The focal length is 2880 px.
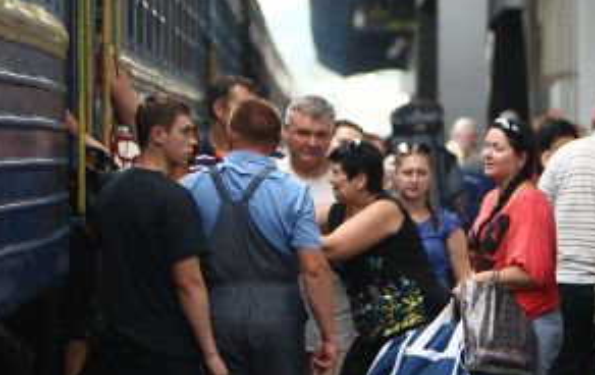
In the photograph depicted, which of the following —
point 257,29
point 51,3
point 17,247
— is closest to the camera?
point 17,247

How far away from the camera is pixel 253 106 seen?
1003 cm

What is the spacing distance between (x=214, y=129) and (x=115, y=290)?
307cm

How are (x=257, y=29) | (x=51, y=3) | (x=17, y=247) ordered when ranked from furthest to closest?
(x=257, y=29), (x=51, y=3), (x=17, y=247)

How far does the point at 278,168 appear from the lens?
10.0 meters

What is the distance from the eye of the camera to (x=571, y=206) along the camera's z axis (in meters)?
11.6

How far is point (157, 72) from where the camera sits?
53.1ft

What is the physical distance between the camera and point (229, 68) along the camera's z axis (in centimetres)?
2801

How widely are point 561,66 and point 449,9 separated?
5962 millimetres

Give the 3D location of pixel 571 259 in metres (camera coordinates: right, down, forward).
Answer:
(1.10, 0.29, 11.56)

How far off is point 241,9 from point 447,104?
835cm

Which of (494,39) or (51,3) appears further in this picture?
(494,39)

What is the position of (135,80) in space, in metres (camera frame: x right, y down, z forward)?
(-0.79, -0.52, 14.08)

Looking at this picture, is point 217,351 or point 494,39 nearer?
point 217,351

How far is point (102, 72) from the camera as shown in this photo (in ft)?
37.9

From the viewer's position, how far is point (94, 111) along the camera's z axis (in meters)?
11.4

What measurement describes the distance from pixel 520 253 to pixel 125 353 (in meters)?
1.68

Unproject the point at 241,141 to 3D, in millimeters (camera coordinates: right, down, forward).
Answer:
(-194, -159, 10002)

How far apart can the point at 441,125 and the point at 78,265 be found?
6939 mm

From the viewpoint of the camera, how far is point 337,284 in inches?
451

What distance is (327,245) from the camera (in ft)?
34.8

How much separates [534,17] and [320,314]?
28.5m

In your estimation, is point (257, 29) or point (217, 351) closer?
point (217, 351)
